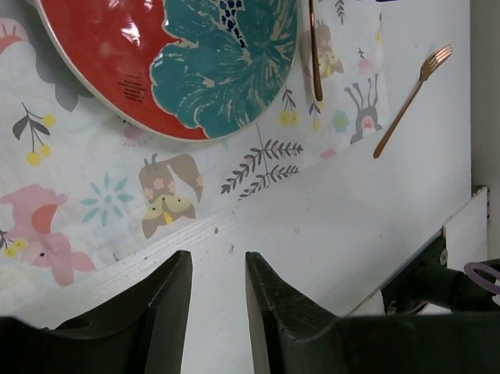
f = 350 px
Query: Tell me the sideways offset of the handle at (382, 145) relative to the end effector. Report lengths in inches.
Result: right by 8.2
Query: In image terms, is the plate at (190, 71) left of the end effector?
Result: Yep
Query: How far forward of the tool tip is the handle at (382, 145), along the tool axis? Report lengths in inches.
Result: 11.2
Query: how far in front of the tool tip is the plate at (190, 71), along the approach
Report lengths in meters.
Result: 0.178
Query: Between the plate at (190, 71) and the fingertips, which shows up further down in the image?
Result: The fingertips
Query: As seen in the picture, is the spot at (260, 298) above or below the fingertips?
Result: Below
